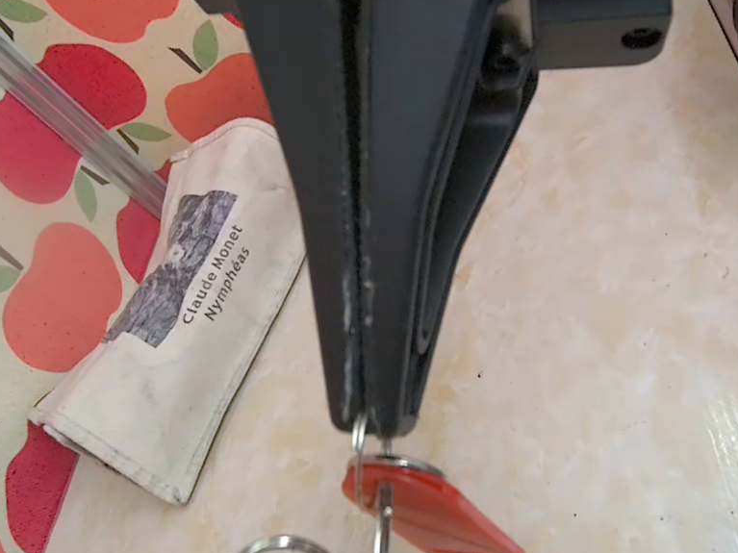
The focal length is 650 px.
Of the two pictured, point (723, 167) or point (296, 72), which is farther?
point (723, 167)

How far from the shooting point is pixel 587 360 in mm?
428

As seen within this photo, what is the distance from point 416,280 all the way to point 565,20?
0.064 m

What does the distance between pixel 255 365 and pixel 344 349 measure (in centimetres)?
54.3

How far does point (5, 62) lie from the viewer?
78.3cm

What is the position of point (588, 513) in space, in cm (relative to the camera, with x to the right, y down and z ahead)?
(12.5, 12.5, 37.9)

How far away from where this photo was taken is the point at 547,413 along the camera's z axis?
16.76 inches

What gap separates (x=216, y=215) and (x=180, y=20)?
0.816ft

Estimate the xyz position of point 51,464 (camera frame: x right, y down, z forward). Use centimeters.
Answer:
(-35.5, 19.3, 73.4)

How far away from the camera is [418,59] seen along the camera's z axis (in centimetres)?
8.7

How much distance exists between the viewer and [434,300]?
0.113 metres

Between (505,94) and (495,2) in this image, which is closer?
(495,2)

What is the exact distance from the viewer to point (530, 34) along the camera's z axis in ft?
0.385

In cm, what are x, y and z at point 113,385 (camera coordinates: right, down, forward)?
(-22.9, 8.8, 58.2)

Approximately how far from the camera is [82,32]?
30.20 inches

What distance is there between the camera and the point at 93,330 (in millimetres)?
823

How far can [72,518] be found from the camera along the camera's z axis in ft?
2.176

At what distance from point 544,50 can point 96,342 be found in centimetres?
79.7

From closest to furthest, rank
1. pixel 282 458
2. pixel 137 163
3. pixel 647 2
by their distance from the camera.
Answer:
pixel 647 2 < pixel 282 458 < pixel 137 163

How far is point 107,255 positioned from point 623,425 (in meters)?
0.703

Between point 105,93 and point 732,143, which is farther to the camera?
point 105,93

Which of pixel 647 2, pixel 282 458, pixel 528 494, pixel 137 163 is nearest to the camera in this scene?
pixel 647 2
